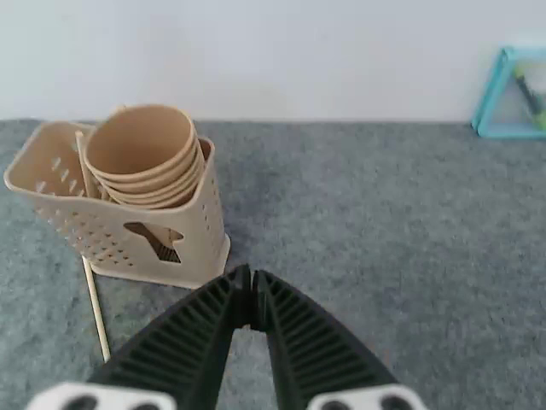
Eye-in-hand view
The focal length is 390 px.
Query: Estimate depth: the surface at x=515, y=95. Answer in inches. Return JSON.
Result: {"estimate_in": 18.5}
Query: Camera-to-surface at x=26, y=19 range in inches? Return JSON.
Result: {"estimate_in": 16.5}
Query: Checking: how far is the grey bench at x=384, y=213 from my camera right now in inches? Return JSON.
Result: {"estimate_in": 17.6}
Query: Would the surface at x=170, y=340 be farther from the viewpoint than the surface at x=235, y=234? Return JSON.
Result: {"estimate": false}
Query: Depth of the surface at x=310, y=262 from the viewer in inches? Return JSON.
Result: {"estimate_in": 16.3}
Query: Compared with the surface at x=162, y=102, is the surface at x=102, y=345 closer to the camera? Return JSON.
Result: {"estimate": true}
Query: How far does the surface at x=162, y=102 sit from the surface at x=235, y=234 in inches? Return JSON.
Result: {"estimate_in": 8.5}
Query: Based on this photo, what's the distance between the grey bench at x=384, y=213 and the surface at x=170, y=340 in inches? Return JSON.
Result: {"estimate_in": 15.2}
